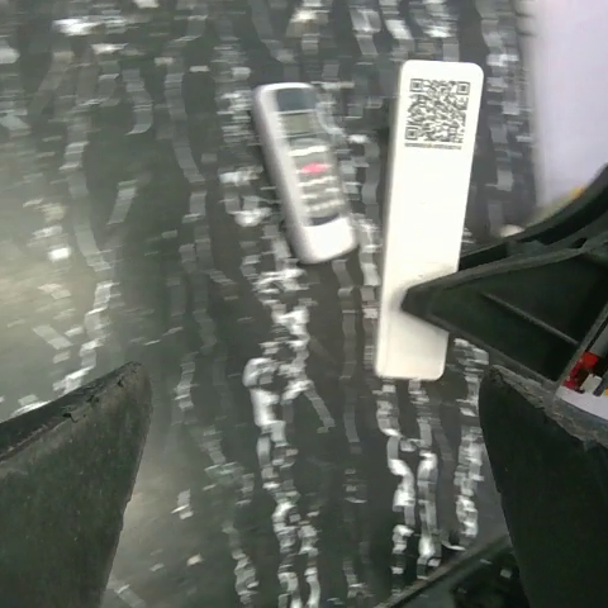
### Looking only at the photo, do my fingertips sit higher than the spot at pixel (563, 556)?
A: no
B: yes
B

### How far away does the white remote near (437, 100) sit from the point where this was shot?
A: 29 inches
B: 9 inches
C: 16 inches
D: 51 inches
B

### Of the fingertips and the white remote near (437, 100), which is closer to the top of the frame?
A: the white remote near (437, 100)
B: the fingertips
A

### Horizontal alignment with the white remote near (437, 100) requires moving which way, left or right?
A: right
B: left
A

